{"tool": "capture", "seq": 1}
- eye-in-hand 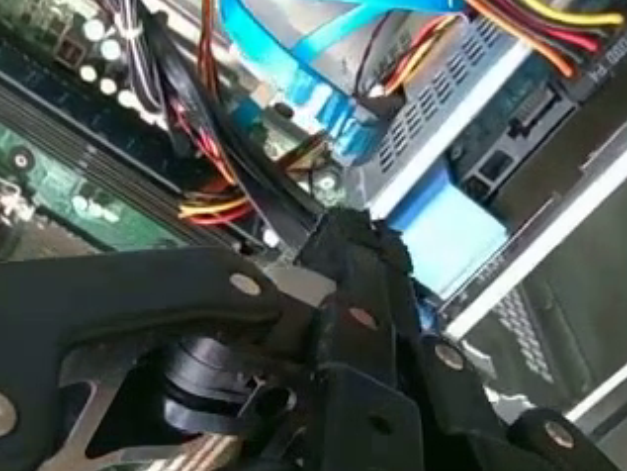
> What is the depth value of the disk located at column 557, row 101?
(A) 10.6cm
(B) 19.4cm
(B) 19.4cm
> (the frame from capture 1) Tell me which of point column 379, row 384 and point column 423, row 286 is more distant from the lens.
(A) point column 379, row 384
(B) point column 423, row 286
(B) point column 423, row 286
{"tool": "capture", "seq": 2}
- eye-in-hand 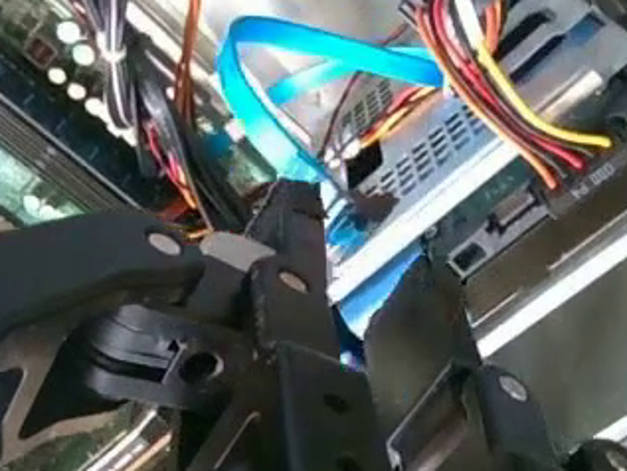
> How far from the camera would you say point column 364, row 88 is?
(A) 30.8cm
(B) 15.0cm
(A) 30.8cm
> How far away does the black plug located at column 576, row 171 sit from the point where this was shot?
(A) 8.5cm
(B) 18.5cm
(B) 18.5cm
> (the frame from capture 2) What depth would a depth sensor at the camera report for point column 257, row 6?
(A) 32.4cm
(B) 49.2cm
(A) 32.4cm
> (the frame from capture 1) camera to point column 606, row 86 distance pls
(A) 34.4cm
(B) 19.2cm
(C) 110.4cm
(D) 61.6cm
(B) 19.2cm
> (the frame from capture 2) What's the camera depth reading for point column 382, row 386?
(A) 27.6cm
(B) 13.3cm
(B) 13.3cm
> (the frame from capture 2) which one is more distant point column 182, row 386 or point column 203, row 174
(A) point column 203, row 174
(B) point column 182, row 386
(A) point column 203, row 174
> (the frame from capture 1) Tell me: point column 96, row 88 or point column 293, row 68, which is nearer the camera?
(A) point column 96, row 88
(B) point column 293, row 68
(B) point column 293, row 68
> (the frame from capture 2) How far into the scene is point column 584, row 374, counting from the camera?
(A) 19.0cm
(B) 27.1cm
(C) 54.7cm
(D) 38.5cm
(B) 27.1cm
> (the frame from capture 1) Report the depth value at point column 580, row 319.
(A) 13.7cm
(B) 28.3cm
(B) 28.3cm
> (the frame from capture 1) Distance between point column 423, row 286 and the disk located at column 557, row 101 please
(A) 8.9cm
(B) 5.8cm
(B) 5.8cm
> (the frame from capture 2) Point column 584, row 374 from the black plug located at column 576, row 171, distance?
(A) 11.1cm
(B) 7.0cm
(A) 11.1cm
